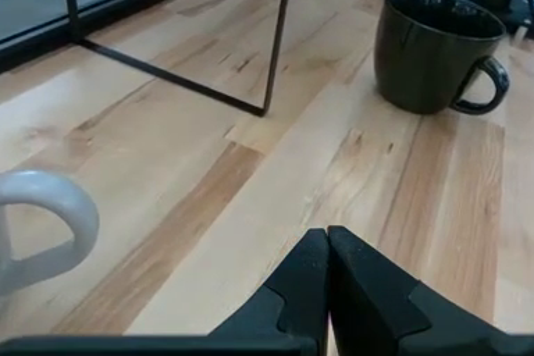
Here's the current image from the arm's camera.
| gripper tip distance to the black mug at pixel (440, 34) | 30.6cm |
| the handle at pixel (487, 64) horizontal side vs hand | right |
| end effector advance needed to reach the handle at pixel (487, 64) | 30.1cm |
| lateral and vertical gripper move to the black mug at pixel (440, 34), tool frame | 11.6cm to the right and 3.4cm up |
